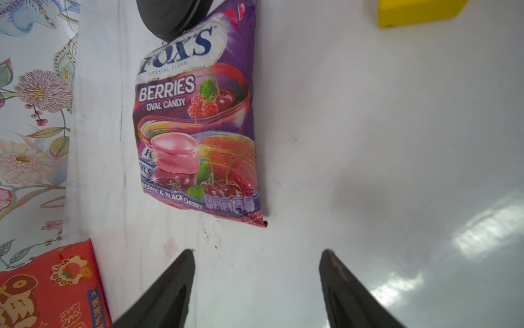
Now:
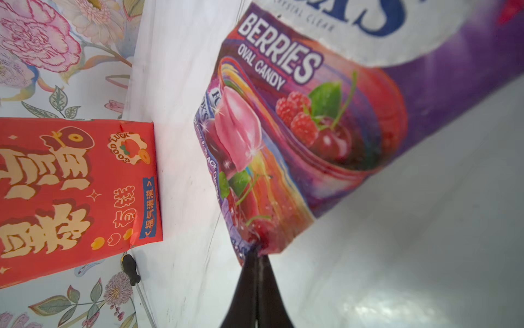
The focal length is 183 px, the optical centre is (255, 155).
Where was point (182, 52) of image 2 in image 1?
[102, 192]
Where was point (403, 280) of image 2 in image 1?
[199, 304]
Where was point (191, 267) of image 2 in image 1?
out of view
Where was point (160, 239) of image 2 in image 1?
out of view
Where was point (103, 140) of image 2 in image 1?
[45, 275]
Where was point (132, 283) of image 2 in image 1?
out of view
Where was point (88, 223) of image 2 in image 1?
out of view
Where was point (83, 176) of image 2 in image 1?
[31, 314]
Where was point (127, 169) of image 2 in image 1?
[70, 290]
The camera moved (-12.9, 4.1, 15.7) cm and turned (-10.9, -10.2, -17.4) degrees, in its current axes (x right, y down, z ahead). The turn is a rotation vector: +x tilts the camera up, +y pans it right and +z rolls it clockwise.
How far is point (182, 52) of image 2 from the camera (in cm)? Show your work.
Match in image 1: (102, 192)
Lens distortion: small, but non-square pixels can throw off triangulation
Estimated depth ≈ 23.8 cm
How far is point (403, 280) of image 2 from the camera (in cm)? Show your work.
Match in image 1: (199, 304)
Lens distortion: small, but non-square pixels can throw off triangulation
Estimated depth ≈ 8.4 cm
